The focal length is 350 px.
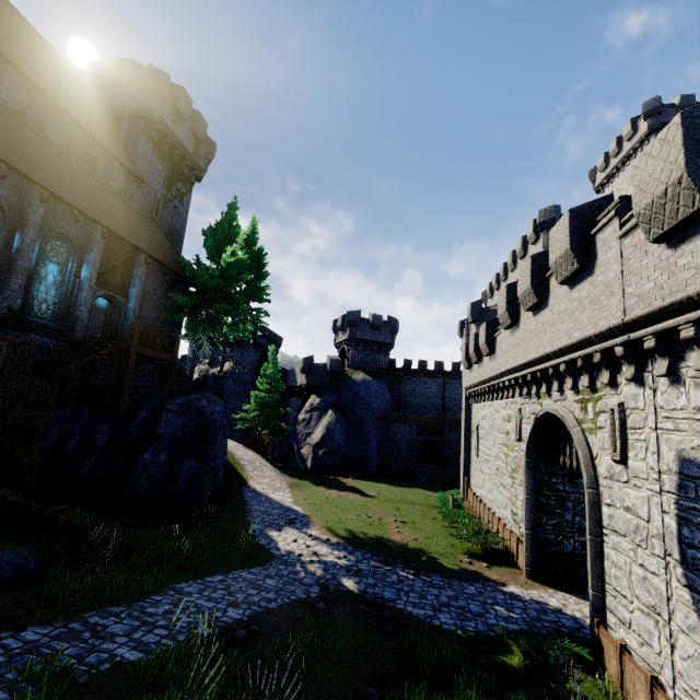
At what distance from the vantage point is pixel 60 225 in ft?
51.0

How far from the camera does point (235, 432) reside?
1884 inches

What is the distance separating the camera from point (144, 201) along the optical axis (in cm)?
2444

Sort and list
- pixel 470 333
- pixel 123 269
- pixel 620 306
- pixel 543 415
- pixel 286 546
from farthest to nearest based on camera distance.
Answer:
pixel 470 333, pixel 123 269, pixel 286 546, pixel 543 415, pixel 620 306

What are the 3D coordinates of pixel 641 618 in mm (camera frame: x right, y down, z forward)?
(6415, 5910, 7703)

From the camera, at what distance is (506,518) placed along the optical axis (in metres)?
17.2

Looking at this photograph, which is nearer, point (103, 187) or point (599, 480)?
point (599, 480)

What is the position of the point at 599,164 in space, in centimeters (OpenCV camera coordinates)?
(3066, -2274, 4294)

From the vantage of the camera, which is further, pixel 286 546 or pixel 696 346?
pixel 286 546

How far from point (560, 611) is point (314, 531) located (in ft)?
34.0

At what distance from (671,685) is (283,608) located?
8.59m

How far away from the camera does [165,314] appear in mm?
21469

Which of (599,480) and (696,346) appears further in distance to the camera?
(599,480)

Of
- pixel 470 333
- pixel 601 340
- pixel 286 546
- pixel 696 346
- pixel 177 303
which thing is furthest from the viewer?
pixel 470 333

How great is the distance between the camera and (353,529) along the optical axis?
17.8m

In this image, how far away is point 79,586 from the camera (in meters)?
8.60

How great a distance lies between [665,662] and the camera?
6.98 metres

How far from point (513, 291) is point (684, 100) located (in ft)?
125

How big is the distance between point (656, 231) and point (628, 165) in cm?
4458

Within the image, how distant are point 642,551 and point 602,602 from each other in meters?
2.39

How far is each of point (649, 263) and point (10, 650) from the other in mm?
14089

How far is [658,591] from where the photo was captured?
725cm

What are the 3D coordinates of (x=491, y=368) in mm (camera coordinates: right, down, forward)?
(7993, 1018, 19750)
